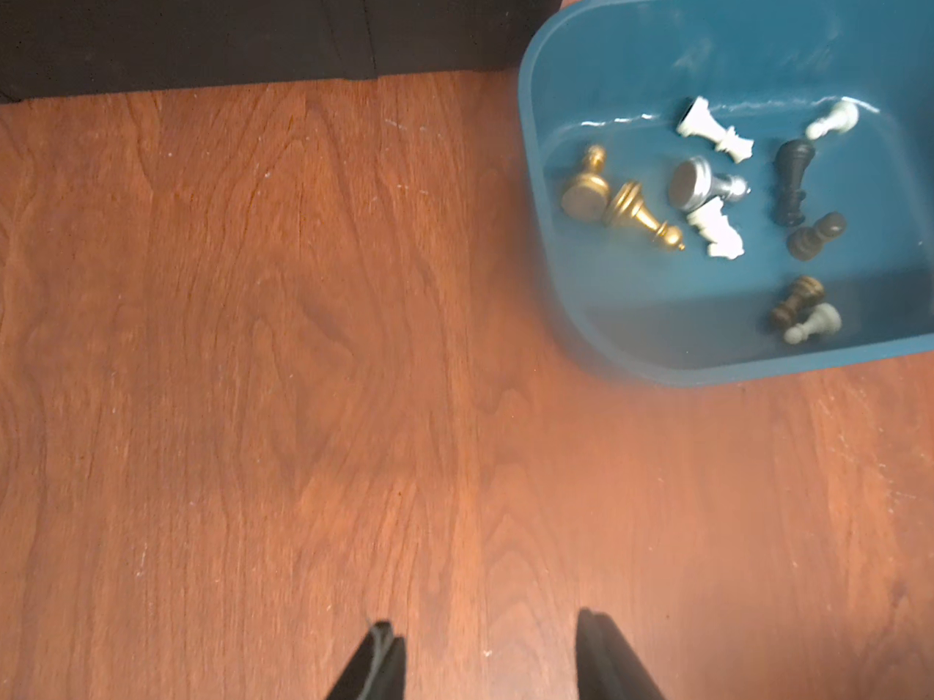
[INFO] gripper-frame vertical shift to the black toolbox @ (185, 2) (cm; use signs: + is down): -11.6
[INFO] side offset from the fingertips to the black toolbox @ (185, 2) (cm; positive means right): -13.3
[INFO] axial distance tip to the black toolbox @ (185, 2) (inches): 7.4
